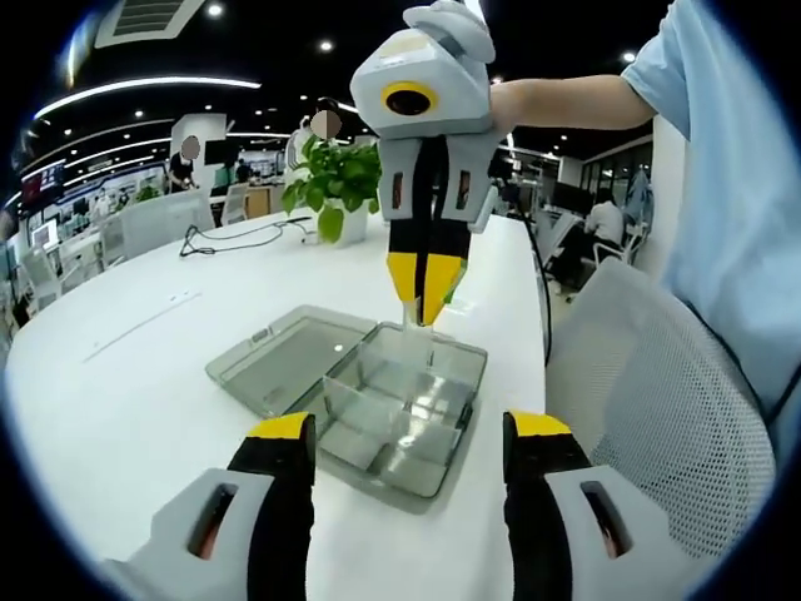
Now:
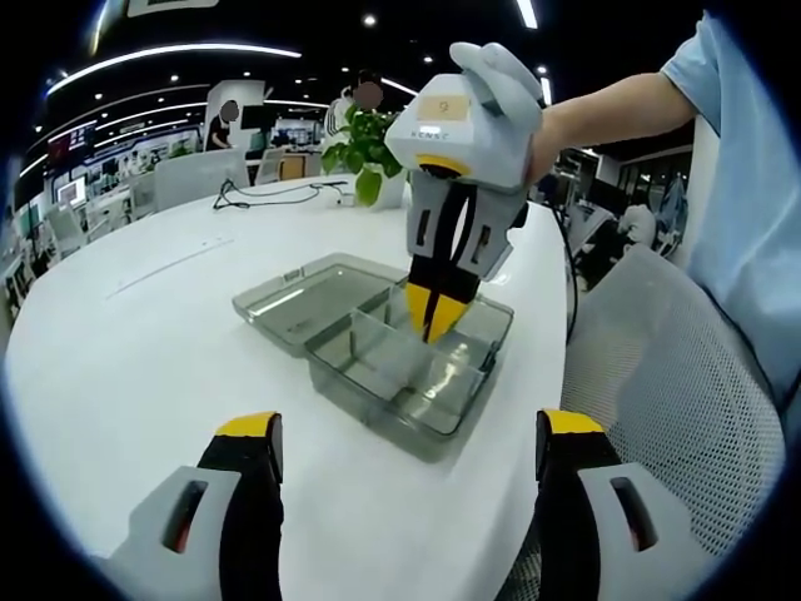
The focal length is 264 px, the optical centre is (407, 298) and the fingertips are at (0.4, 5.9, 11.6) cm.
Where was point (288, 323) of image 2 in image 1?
[263, 391]
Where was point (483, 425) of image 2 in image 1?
[467, 472]
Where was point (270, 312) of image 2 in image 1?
[244, 376]
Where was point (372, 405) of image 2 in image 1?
[352, 473]
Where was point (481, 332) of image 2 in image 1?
[456, 377]
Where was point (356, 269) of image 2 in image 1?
[324, 322]
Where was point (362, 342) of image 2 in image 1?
[337, 403]
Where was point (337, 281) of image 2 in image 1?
[306, 336]
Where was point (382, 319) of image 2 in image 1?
[353, 379]
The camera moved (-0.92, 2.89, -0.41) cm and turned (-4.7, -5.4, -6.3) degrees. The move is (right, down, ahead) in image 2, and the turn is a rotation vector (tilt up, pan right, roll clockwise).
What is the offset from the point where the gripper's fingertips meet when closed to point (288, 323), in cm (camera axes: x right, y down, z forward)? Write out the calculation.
Match in image 1: (263, 391)
Lens distortion: too large to triangulate
Depth by eye ≈ 21.5 cm
Right of the camera ≈ -10.4 cm
Down from the camera ≈ 2.2 cm
From the fingertips = (right, down, depth) − fingertips = (-10.4, 2.2, 21.5) − (0.4, 5.9, 11.6) = (-10.8, -3.7, 9.9) cm
Between the fingers? no
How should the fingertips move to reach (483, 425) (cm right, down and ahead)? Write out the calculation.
Match in image 1: (467, 472)
Lens distortion: too large to triangulate
Depth by eye ≈ 18.5 cm
Right of the camera ≈ 6.0 cm
Down from the camera ≈ 10.0 cm
From the fingertips = (right, down, depth) − fingertips = (6.0, 10.0, 18.5) − (0.4, 5.9, 11.6) = (5.6, 4.1, 6.9) cm
Between the fingers? no
